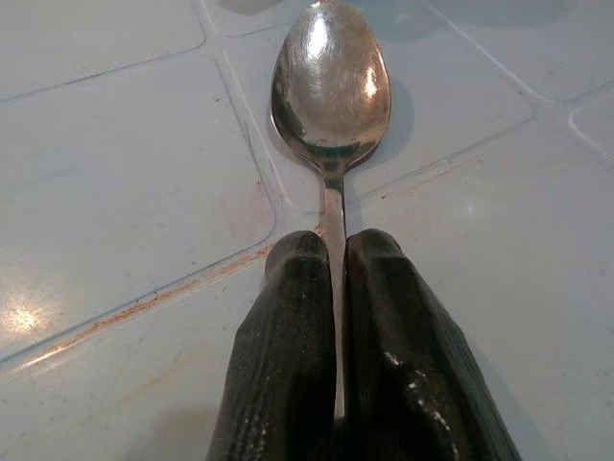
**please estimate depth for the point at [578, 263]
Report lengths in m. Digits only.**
0.115

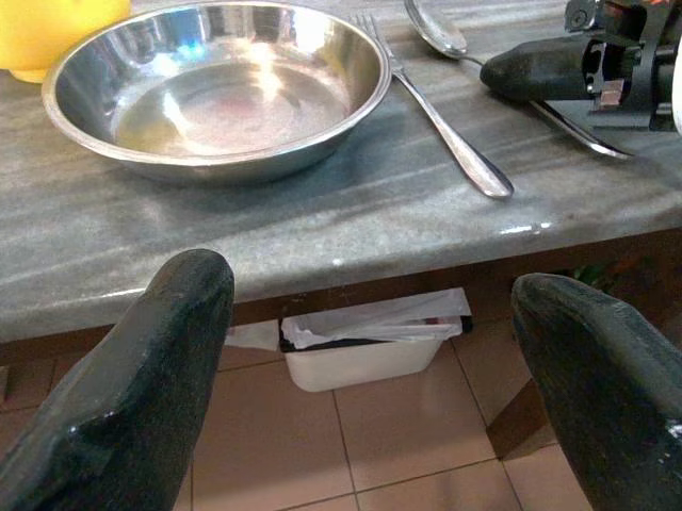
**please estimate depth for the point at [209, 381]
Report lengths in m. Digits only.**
0.084

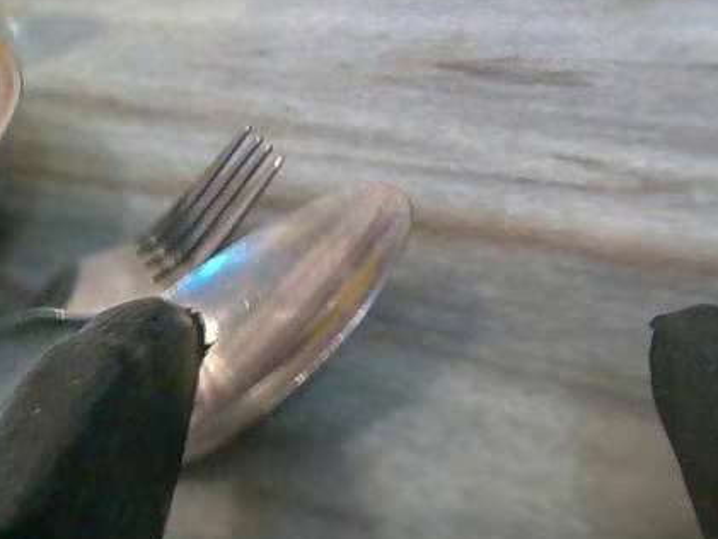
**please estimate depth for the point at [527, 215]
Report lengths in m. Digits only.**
0.138

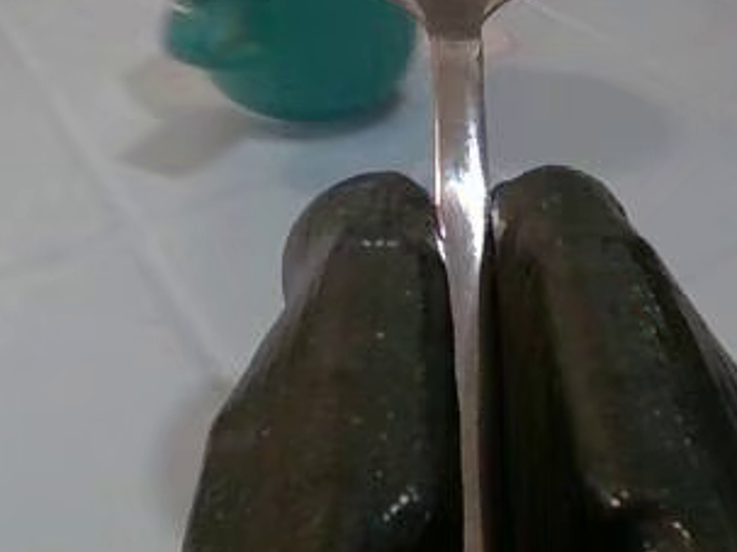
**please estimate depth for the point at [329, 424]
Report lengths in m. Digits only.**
0.062

